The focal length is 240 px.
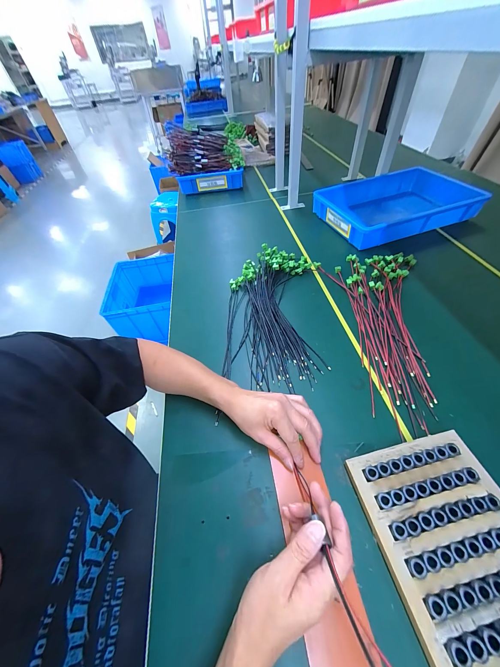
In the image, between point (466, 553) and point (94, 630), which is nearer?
point (94, 630)

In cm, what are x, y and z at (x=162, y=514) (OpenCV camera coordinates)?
(-12.5, 25.9, 34.5)

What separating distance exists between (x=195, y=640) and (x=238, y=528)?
103mm

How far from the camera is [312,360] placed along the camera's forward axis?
1.578ft

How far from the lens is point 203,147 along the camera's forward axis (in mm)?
968

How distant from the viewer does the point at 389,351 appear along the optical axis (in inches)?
18.83

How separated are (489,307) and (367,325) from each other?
29.3 centimetres

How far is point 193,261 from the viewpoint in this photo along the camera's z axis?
74.2 centimetres

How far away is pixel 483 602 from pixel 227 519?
287 mm

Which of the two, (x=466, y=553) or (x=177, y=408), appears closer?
(x=466, y=553)

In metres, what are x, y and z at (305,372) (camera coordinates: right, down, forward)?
(0.108, 0.075, 0.466)

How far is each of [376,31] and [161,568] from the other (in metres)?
0.843

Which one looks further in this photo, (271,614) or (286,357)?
(286,357)

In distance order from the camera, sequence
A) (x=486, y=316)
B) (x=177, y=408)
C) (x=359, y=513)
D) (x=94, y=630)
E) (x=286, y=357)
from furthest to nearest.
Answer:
1. (x=486, y=316)
2. (x=286, y=357)
3. (x=177, y=408)
4. (x=359, y=513)
5. (x=94, y=630)

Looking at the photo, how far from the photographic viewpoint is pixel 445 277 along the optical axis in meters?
0.605

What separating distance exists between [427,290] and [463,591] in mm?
545

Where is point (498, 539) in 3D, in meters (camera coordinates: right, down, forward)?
(0.284, 0.236, 0.276)

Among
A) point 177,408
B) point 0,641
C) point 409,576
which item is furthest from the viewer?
point 177,408

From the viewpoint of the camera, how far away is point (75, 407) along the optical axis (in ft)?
0.942

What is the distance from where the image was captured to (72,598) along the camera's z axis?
0.725ft

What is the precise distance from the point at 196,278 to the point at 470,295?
685mm

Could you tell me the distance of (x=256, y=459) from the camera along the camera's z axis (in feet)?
1.242

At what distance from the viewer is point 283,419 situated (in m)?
0.346
